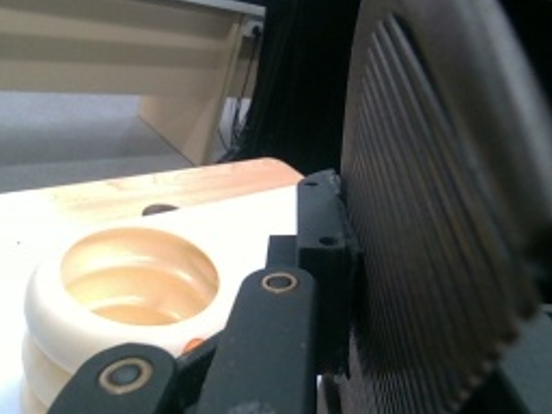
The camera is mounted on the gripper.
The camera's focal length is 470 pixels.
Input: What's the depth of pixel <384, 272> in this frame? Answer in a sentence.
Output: Pixel <384, 272> is at a depth of 81 mm.
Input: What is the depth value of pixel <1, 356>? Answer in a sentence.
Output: Looking through the camera, pixel <1, 356> is about 289 mm away.
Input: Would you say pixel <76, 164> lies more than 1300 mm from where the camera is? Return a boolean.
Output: True
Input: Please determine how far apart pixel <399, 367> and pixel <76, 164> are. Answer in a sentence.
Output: Measured point to point, pixel <399, 367> and pixel <76, 164> are 1884 mm apart.
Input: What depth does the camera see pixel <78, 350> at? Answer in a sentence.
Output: The distance between the camera and pixel <78, 350> comes out to 205 mm.
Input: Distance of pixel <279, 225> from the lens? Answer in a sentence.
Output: From where the picture was taken, pixel <279, 225> is about 507 mm away.
